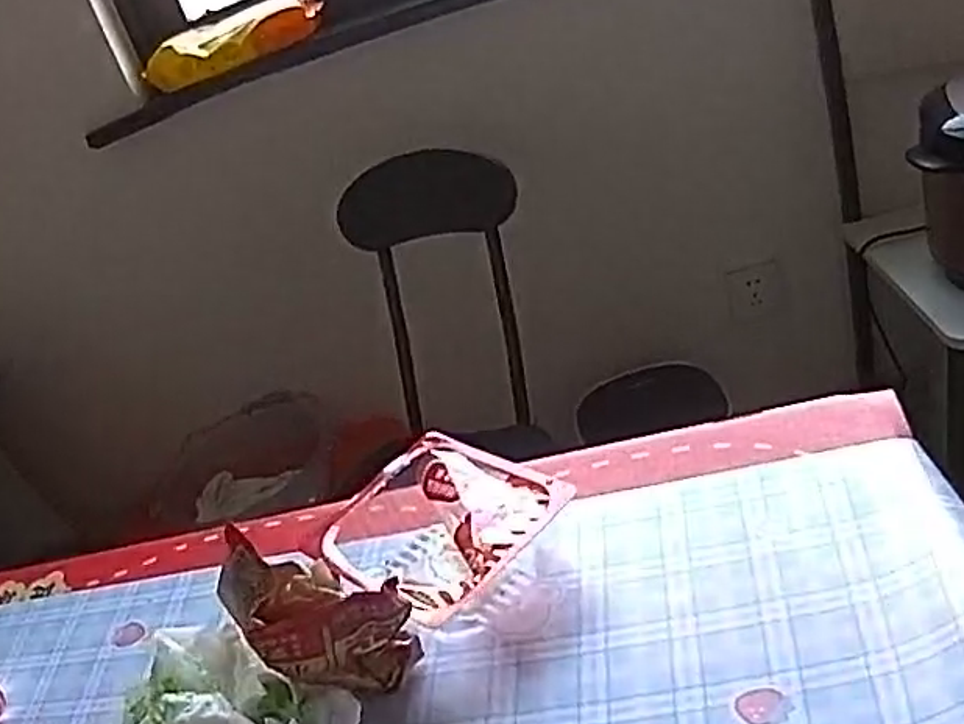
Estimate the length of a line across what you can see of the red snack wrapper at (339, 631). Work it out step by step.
Physical span ≈ 11.5 cm
Edge pixels: (217, 593), (419, 656)
Span in pixels = √((419 − 217)² + (656 − 593)²) = 212 px
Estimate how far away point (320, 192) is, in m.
1.31
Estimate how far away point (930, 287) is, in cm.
119.9
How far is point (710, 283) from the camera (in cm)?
147.4
